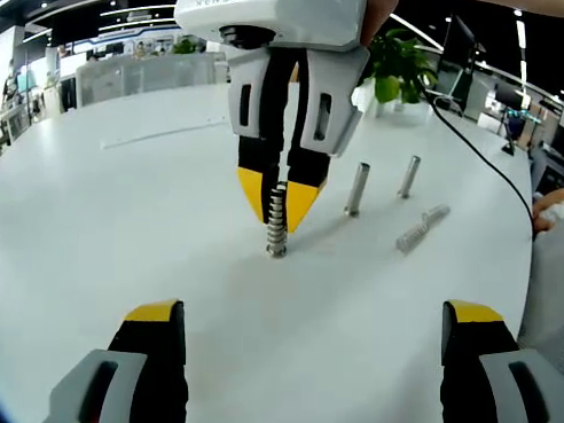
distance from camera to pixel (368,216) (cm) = 25.9
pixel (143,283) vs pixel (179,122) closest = pixel (143,283)
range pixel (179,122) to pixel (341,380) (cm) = 53.9
